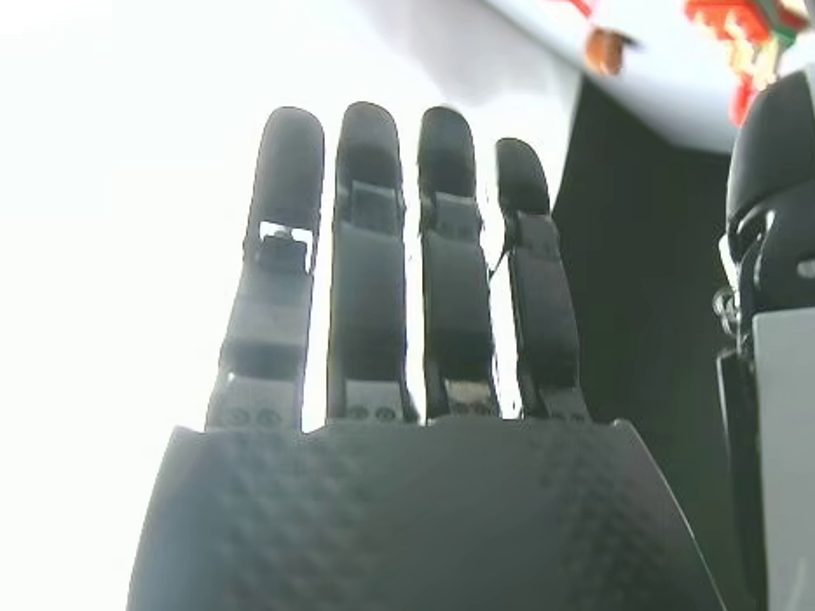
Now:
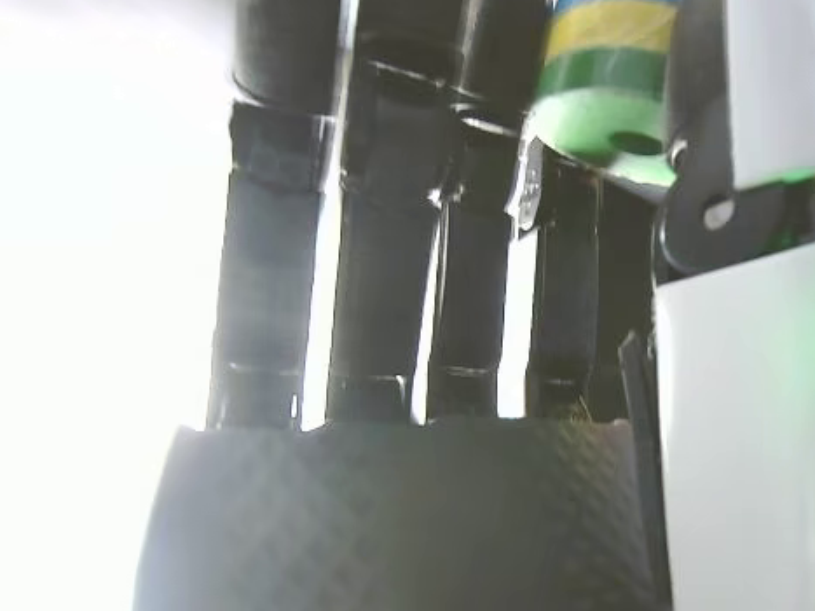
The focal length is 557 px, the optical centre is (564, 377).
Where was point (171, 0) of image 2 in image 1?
out of view
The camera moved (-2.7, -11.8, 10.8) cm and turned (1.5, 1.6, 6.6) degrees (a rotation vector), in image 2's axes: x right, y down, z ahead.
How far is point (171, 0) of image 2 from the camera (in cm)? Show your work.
Same point in image 1: out of view, so can't triangulate
Depth ≈ 27.4 cm
